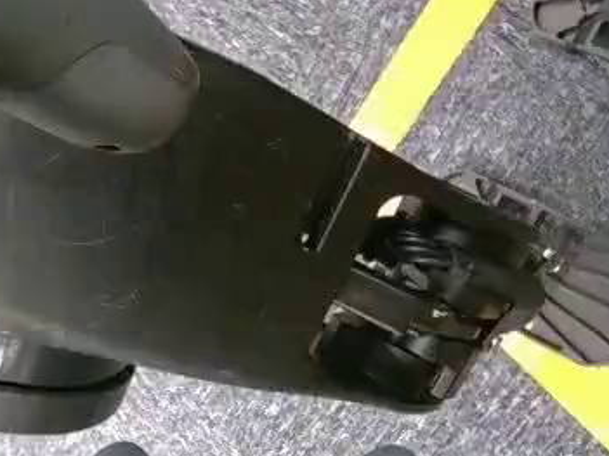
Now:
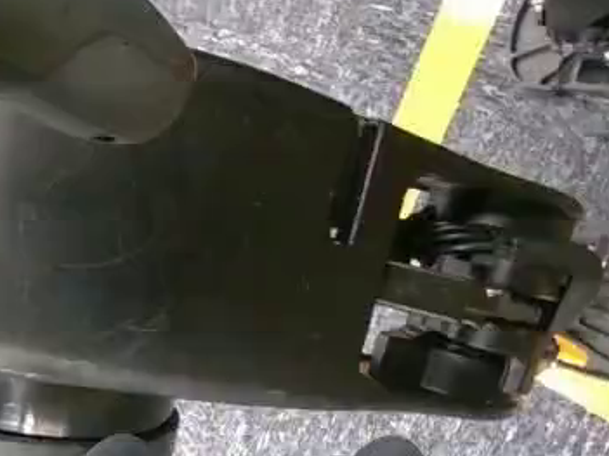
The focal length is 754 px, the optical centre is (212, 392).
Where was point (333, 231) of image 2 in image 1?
[304, 237]
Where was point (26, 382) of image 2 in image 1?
out of view
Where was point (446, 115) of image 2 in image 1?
[459, 44]
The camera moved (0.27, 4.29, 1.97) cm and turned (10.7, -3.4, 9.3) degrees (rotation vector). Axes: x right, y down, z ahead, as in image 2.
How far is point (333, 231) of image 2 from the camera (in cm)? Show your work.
Same point in image 1: (304, 237)
Lens distortion: small
With the camera's turn undone = (304, 237) rotated by (-10.7, 3.4, -9.3) degrees = (332, 363)
Shift in y = 363 - 231 = 132 px
Pixels from centre = 363 - 392 = -29 px
Depth = (focal length * move down - pixels from centre * move ahead) / shift = (754 * 4.29 - (-29) * 1.97) / 132 = (3234.66 - (-57.13)) / 132 = 3291.79 / 132 = 24.9 cm
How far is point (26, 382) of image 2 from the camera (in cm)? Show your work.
Same point in image 1: out of view, so can't triangulate
Depth ~ 24.2 cm
